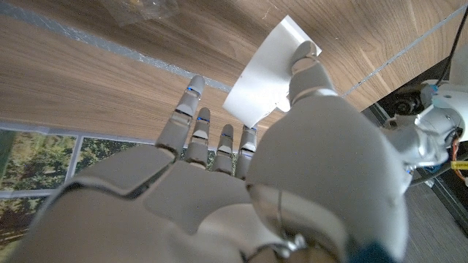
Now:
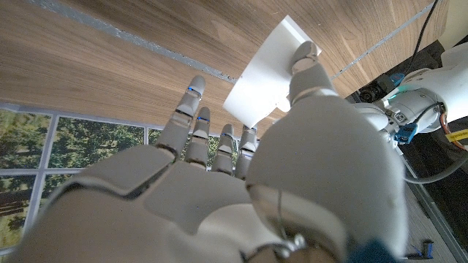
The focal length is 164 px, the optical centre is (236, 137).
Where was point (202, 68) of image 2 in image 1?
[219, 86]
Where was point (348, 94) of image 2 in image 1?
[367, 106]
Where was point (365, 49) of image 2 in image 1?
[386, 59]
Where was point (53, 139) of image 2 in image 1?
[77, 160]
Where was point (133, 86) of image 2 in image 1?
[152, 106]
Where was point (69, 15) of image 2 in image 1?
[98, 44]
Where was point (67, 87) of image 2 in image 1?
[92, 109]
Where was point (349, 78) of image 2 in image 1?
[369, 89]
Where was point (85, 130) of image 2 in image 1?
[106, 150]
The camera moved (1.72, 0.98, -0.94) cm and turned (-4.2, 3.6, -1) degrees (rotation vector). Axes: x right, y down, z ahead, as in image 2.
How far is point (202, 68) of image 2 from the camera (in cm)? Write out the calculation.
In image 1: (219, 86)
Lens distortion: small, but non-square pixels can throw off triangulation
Estimated depth: about 40.6 cm
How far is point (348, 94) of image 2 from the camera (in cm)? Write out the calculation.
In image 1: (367, 106)
Lens distortion: small
With the camera's turn undone = (367, 106) rotated by (4.2, -3.6, 1) degrees = (353, 97)
Shift in x = 353 - 348 = 5 px, too small to triangulate
Estimated depth: about 72.9 cm
